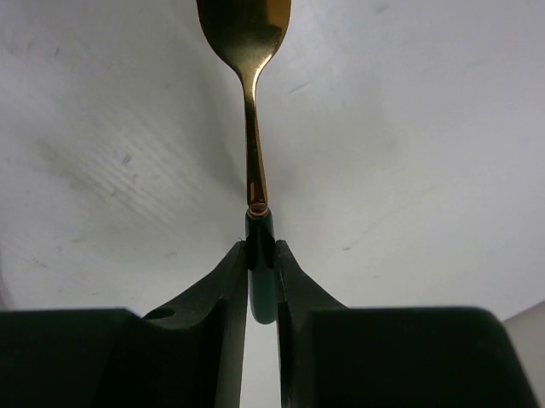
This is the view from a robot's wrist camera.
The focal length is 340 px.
1. Tell me the distance from the viewpoint to the surface at (x=286, y=293).
[A] 0.050 metres
[B] 0.088 metres
[C] 0.029 metres
[D] 0.152 metres
B
2. How far away does the surface at (x=60, y=152) sit from the point where this was shot?
[A] 0.136 metres
[B] 0.038 metres
[C] 0.072 metres
[D] 0.020 metres
A
3. Seen from the camera, which is farther off, the surface at (x=240, y=231) or the surface at (x=181, y=34)?
[A] the surface at (x=181, y=34)
[B] the surface at (x=240, y=231)
B
